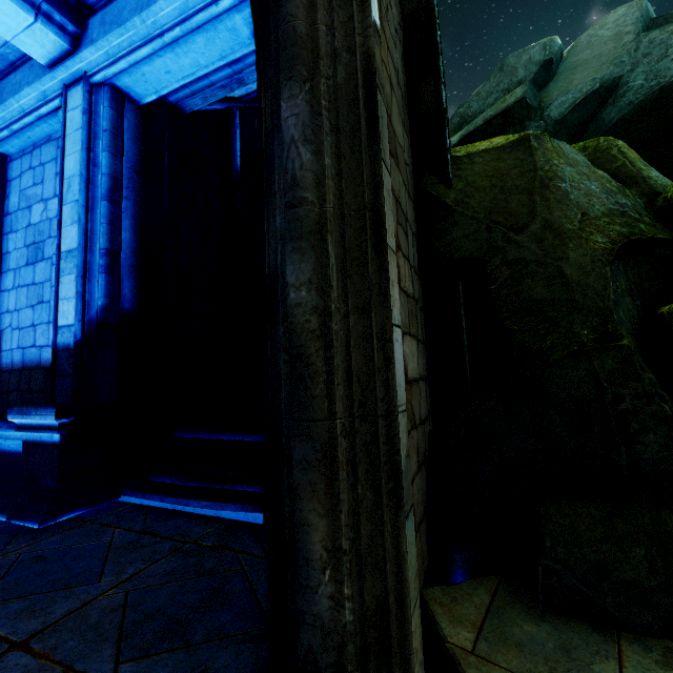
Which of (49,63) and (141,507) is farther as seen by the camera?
(49,63)

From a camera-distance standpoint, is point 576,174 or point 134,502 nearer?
point 576,174

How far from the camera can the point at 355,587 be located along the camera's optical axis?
1377mm

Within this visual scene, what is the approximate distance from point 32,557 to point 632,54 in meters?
16.7

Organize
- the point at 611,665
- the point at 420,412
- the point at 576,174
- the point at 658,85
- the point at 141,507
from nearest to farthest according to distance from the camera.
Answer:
the point at 611,665
the point at 420,412
the point at 576,174
the point at 141,507
the point at 658,85

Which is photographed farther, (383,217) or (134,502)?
(134,502)

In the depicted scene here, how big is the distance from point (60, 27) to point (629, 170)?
6.93 m

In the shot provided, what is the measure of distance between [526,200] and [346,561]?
311 centimetres

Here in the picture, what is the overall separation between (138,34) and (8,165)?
3914mm

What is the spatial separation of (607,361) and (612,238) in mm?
1342

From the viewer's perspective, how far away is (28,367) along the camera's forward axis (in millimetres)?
5254

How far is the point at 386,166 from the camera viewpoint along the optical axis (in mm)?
1864

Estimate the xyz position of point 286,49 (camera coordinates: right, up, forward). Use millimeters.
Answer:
(-237, 1358, 1595)

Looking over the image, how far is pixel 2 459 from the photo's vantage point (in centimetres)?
498

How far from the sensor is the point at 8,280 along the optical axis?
567cm

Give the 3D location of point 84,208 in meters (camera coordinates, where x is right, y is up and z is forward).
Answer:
(-3.27, 1.66, 4.38)

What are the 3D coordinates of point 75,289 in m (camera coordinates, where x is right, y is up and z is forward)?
(-3.34, 0.60, 4.30)

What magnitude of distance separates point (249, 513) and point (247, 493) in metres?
0.38

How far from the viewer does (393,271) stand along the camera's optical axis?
1.81 m

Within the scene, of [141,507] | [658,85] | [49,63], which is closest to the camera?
[141,507]

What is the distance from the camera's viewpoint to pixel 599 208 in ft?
9.91

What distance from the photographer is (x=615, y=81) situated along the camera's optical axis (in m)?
10.1

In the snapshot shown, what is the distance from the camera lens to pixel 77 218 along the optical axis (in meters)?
4.41
